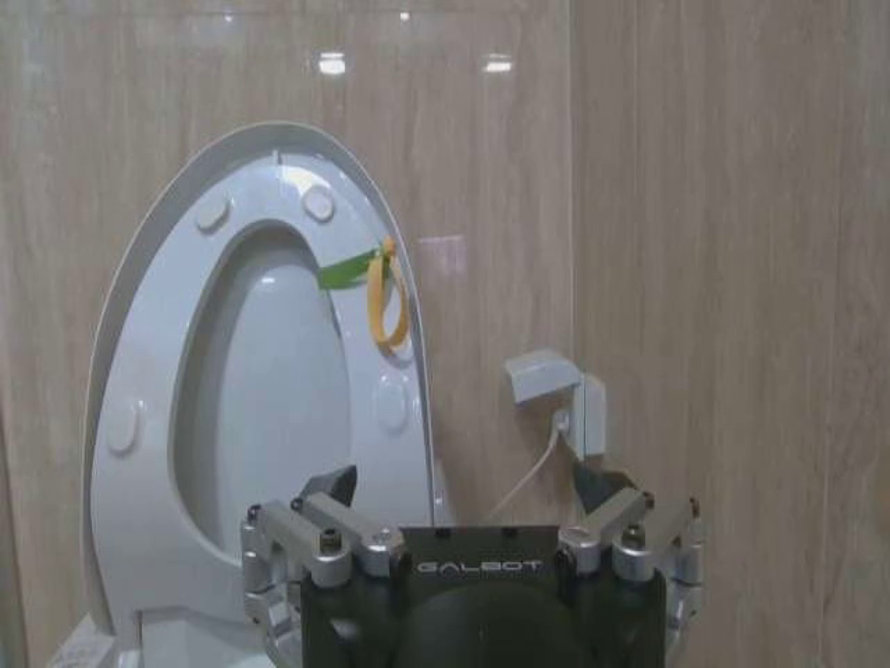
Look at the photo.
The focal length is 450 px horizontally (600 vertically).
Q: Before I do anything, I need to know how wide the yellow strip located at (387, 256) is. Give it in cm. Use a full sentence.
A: In reality, the yellow strip located at (387, 256) is 4.6 centimetres wide.
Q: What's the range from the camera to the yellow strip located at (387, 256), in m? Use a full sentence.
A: The estimated depth of the yellow strip located at (387, 256) from the camera is 0.519 metres.
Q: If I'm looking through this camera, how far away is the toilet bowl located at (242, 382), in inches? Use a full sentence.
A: In camera coordinates, the toilet bowl located at (242, 382) has a depth of 22.2 inches.
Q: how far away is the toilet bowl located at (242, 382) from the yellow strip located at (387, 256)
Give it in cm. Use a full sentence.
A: Between the yellow strip located at (387, 256) and the toilet bowl located at (242, 382), the distance is 22.6 centimetres.
